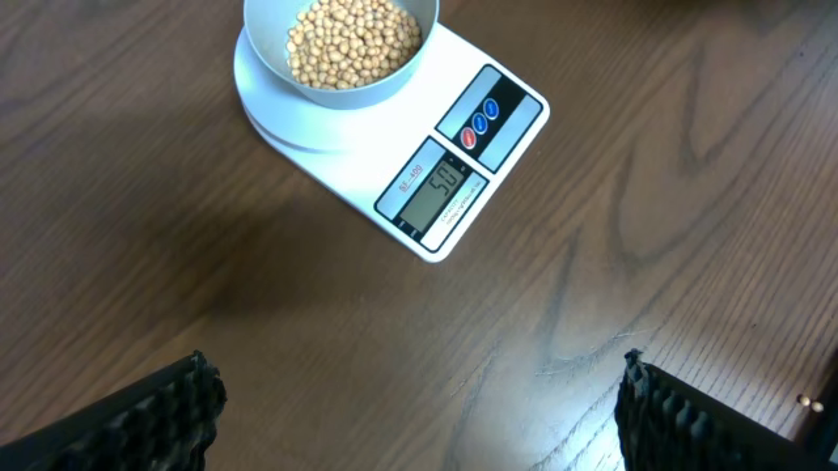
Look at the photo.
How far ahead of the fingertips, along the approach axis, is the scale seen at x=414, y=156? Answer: approximately 22.7 centimeters
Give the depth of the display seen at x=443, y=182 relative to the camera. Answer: approximately 30.4 centimeters
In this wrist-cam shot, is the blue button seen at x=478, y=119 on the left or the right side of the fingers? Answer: right
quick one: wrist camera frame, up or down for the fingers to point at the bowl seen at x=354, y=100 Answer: up
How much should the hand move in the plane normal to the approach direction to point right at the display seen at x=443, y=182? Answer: 1.5 centimeters to the right; 2.7 centimeters down
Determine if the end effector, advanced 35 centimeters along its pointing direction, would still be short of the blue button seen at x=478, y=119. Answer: no
